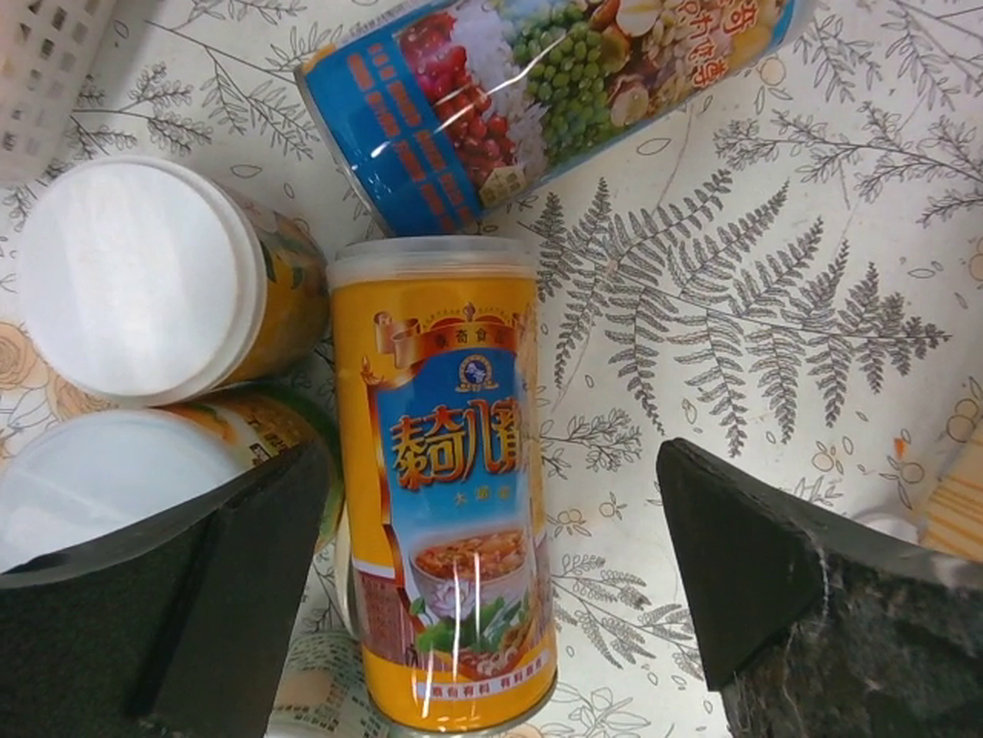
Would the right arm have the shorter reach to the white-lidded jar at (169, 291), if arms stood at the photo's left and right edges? no
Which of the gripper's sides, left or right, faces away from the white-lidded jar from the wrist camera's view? right
